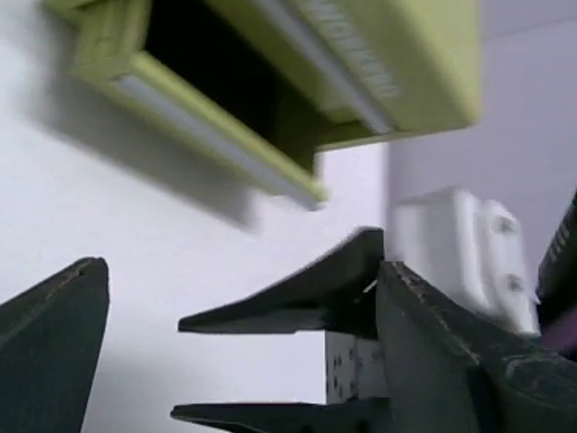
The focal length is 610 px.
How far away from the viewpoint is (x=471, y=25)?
493mm

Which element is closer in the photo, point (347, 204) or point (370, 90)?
point (370, 90)

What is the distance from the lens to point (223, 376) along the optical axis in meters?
0.50

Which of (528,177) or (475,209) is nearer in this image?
(475,209)

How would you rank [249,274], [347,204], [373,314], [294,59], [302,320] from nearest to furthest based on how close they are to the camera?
[373,314] → [302,320] → [294,59] → [249,274] → [347,204]

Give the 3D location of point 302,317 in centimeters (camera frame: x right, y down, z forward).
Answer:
(0.6, 4.7, 28.6)

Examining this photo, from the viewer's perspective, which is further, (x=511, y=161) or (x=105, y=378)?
(x=511, y=161)

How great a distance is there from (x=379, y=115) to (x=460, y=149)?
44.2 cm

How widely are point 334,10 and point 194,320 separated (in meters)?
0.20

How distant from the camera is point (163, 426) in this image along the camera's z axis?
437mm

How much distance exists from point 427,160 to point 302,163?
0.42m

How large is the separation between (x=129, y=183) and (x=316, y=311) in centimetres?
21.1

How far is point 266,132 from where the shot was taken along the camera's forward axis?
55.0cm

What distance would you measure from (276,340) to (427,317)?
19.13 inches

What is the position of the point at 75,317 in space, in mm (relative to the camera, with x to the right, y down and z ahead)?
(-44, 21, 124)

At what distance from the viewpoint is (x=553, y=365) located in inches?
3.34

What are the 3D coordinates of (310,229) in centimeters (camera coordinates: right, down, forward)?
(2.3, 1.4, 66.3)

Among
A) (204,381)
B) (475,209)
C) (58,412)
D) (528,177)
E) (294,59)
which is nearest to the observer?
(58,412)

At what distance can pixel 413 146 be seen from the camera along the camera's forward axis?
934 mm

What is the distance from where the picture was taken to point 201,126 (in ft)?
1.27

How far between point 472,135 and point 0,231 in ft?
2.34

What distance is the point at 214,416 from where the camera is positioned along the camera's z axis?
27.5 centimetres

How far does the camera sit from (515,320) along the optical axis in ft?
0.58
